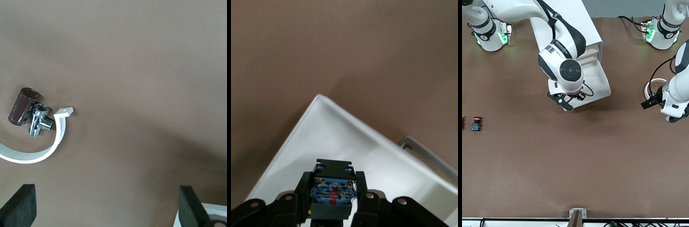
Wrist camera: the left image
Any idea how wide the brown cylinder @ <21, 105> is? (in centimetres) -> I'd put it at 2.8 cm.
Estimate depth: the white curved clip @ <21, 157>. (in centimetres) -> Roughly 44.8 cm.
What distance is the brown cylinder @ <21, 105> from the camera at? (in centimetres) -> The camera is 39.3 cm from the brown cylinder @ <21, 105>.
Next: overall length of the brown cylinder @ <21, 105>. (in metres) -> I'd put the brown cylinder @ <21, 105> at 0.066 m.
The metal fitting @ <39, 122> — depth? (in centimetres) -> About 41.0 cm from the camera.
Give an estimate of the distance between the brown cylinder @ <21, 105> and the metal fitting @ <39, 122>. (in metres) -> About 0.040 m, straight-line.
